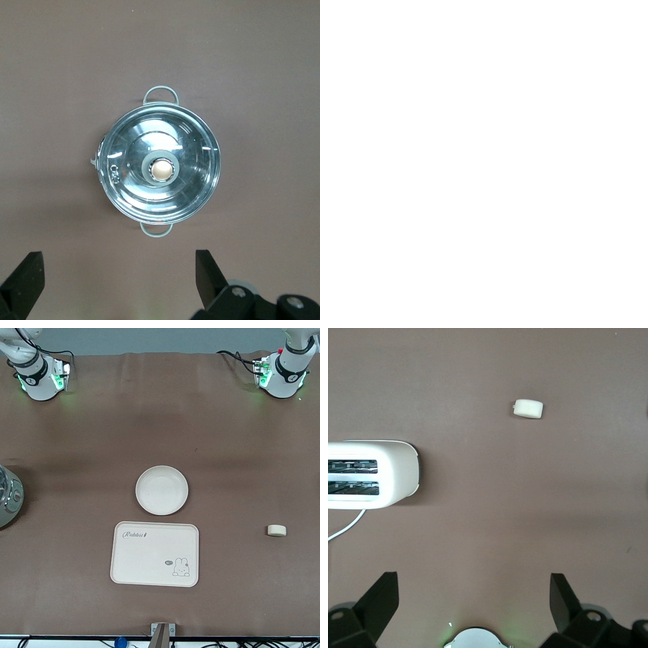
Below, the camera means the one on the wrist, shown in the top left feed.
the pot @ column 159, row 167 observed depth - 46.3 centimeters
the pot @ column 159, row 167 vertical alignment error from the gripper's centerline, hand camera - Up by 1.3 centimeters
